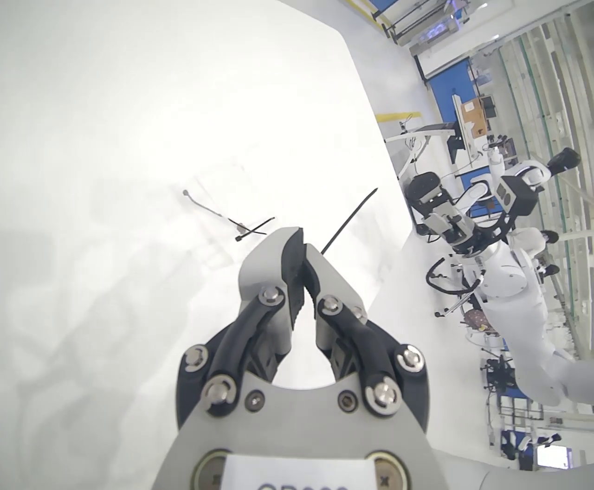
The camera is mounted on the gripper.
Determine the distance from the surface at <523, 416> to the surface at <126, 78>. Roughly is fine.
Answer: 653 cm
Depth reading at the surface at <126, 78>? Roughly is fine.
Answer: 19 cm
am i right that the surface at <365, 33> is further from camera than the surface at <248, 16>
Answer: Yes
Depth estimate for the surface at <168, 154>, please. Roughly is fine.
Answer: 21 cm
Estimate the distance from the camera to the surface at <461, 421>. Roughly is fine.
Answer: 266 cm
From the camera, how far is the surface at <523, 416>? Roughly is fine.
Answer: 369 cm
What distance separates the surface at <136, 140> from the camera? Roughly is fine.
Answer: 19 cm
